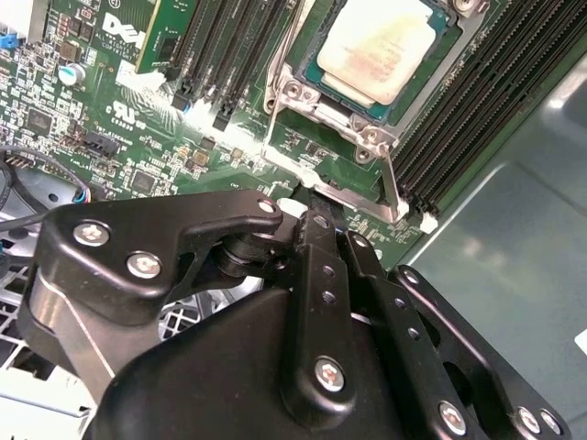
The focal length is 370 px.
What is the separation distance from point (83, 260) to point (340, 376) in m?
0.049

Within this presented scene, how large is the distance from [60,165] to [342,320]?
17.4 cm

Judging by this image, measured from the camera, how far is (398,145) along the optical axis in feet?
0.637

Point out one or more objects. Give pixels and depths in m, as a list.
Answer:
- silver cpu cover (330, 110): 0.180 m

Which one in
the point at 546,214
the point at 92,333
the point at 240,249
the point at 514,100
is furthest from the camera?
the point at 514,100

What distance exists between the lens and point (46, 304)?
68mm

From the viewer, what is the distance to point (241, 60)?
0.559ft

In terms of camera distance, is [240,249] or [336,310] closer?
[336,310]

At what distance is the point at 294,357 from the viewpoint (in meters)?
0.063

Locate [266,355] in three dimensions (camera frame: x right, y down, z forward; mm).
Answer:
(-5, 26, 68)

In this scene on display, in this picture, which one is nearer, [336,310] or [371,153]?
[336,310]

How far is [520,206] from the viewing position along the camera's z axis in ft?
0.563

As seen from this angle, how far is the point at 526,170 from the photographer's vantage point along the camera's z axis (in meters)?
0.177

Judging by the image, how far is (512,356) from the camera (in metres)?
0.143

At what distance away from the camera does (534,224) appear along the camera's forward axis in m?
0.161

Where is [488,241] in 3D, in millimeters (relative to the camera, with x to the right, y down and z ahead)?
(98, 12, 181)

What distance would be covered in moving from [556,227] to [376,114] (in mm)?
93
